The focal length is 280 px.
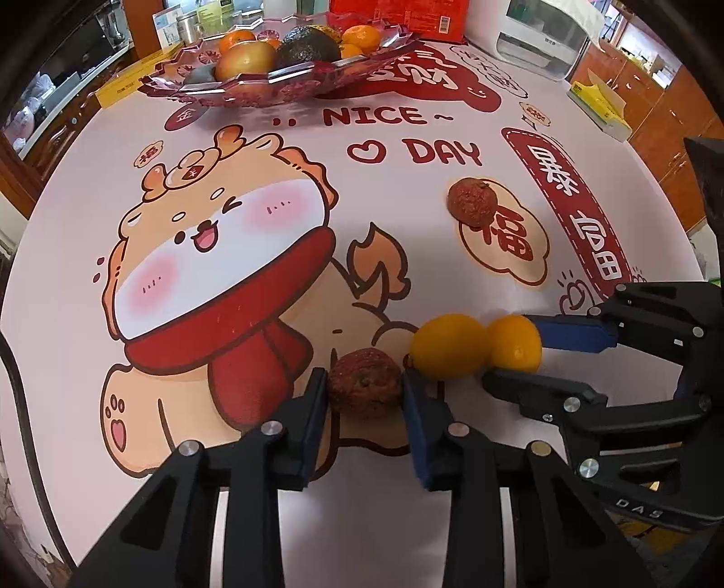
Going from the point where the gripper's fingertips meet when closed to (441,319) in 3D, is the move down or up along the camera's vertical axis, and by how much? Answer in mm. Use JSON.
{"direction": "up", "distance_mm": 29}

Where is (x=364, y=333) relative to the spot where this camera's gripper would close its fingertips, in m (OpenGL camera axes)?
(0.003, 0.021, -0.008)

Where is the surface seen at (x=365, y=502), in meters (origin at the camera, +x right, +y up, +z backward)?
(0.003, -0.094, -0.110)

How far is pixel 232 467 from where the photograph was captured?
59 millimetres

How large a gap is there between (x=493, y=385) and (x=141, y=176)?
308 mm

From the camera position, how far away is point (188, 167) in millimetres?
174

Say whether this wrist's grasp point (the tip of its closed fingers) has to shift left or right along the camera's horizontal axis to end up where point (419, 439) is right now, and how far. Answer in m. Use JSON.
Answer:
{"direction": "right", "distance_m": 0.019}

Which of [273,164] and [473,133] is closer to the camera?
[273,164]

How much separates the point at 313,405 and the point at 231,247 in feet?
0.358

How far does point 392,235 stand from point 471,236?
0.053 m

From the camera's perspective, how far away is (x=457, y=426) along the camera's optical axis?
7.7 cm

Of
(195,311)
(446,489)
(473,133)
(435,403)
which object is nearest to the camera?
(446,489)

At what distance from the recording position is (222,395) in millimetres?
122

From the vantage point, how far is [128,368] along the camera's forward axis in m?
0.120

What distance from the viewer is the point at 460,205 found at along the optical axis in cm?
15.4

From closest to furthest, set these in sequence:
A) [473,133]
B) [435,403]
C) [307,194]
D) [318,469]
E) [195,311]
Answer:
[435,403]
[318,469]
[195,311]
[307,194]
[473,133]

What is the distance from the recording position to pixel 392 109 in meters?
0.212

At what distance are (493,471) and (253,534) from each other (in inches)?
2.36

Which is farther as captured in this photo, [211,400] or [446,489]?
[211,400]

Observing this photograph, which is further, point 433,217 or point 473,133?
point 473,133

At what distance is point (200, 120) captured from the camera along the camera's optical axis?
0.200 metres

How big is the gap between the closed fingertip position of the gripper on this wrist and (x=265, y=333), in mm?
52

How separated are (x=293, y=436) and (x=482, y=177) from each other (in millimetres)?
215

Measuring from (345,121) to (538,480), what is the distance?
10.22 inches

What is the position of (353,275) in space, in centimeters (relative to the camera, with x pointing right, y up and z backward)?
(-0.4, 1.7, -14.9)

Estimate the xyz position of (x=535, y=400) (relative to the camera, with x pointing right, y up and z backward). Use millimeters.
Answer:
(71, -38, -92)

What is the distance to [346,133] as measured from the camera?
0.633 feet
